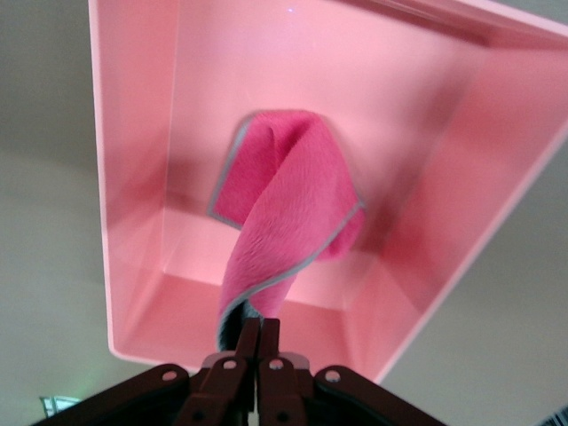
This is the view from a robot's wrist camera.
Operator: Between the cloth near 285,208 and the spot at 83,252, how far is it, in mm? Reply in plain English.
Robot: My estimate is 277 millimeters.
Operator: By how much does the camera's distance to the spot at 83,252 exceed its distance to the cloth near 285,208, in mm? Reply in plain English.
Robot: It's 164 millimeters deeper.
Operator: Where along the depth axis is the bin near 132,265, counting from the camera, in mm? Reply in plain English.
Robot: The depth is 290 millimeters.
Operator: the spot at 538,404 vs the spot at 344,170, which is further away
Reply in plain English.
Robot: That would be the spot at 538,404.
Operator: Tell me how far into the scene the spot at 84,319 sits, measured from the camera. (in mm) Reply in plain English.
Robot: Somewhere near 432 millimeters.
